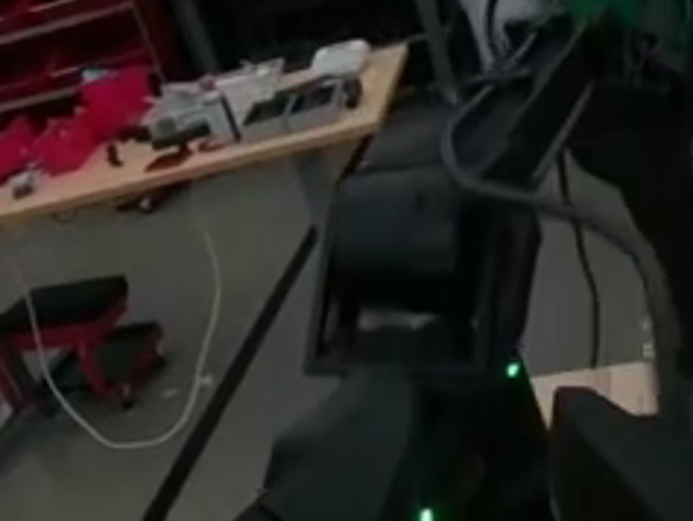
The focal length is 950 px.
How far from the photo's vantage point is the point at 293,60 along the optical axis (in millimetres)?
3018

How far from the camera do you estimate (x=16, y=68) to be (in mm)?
5283

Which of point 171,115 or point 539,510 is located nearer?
point 539,510

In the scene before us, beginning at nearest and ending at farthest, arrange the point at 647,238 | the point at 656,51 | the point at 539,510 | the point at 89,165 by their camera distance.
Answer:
the point at 539,510 → the point at 656,51 → the point at 647,238 → the point at 89,165

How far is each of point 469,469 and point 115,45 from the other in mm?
5066

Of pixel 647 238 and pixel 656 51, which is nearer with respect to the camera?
pixel 656 51

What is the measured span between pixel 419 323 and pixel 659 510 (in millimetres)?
267

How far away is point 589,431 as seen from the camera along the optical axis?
0.298 feet

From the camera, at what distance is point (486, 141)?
0.361 metres

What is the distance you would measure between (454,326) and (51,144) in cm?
265.5

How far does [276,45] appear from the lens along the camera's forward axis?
5044 mm

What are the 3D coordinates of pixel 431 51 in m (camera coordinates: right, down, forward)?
(0.442, -1.068, 4.844)

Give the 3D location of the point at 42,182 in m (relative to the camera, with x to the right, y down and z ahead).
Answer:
(-0.840, -0.215, 2.704)

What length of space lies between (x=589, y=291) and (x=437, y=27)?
2498mm

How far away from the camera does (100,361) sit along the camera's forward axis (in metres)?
3.156

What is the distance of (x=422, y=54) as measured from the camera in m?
4.936

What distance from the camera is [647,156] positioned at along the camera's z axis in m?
0.574

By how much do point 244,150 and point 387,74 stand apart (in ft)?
1.670

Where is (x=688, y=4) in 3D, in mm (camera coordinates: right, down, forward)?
(1255, -937, 3388)

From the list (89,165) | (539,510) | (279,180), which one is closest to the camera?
(539,510)

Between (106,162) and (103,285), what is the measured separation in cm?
54.6

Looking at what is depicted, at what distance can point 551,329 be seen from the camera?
9.038ft
